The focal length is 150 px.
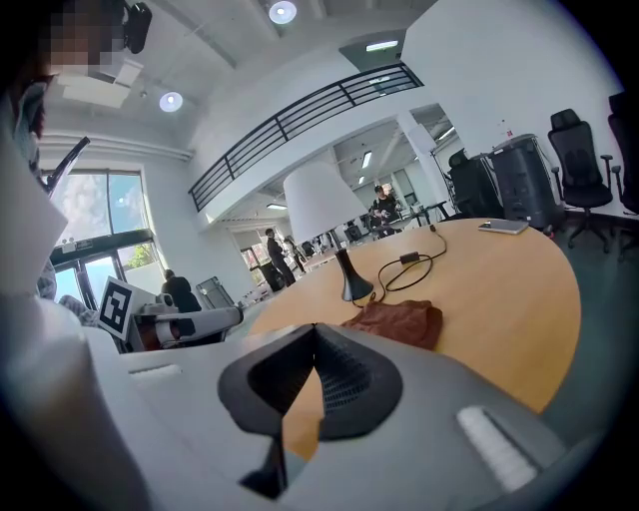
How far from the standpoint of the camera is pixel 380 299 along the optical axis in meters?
0.33

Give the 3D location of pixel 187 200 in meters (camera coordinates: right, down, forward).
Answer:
(-3.563, -1.397, 3.301)

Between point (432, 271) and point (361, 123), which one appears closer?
point (432, 271)

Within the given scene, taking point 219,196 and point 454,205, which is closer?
point 454,205

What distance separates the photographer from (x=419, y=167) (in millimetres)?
4879

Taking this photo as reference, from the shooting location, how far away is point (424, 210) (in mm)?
2223

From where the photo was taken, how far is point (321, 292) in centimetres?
54.0

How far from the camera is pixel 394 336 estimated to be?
0.561ft

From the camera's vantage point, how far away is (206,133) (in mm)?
2995

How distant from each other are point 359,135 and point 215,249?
4.64 meters

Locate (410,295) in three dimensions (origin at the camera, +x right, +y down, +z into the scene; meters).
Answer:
(0.203, 0.098, 0.287)

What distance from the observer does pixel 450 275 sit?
0.27m

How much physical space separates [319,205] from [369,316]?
9.88 inches

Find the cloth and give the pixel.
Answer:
[394,321]

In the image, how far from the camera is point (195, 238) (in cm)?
331.0

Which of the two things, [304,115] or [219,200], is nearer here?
[304,115]

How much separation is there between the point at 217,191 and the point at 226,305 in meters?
2.90

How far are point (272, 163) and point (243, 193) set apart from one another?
90.9 cm
